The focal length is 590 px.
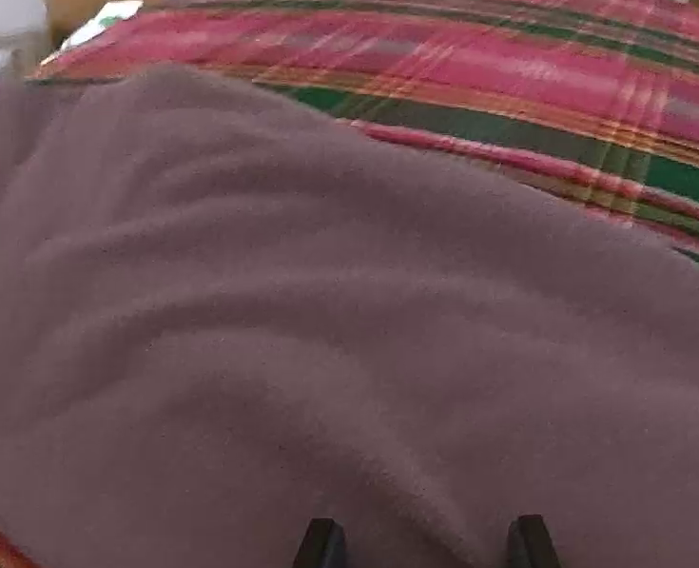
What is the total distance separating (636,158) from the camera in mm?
253

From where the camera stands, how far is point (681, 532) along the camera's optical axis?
10.7 centimetres

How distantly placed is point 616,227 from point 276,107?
0.142 m

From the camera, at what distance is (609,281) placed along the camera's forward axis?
0.157 meters

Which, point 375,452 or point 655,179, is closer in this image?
point 375,452

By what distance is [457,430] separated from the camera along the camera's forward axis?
0.442ft

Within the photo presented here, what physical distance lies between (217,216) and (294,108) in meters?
0.064

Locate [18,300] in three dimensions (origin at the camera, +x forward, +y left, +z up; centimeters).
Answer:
(19.4, 12.3, -0.1)

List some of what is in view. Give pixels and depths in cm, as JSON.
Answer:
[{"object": "plaid bed cover", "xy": [626, 91], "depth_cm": 31.7}]

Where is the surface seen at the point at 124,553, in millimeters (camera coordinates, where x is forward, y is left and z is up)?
(125, 57, -62)

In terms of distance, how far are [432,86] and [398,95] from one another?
0.023 m

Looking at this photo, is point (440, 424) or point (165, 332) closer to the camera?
point (440, 424)

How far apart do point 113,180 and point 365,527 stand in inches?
7.07

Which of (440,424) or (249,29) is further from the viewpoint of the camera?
(249,29)

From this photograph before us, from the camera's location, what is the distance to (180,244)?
7.71 inches

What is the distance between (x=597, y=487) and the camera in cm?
11.8

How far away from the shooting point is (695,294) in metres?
0.149

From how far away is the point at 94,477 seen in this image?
140mm
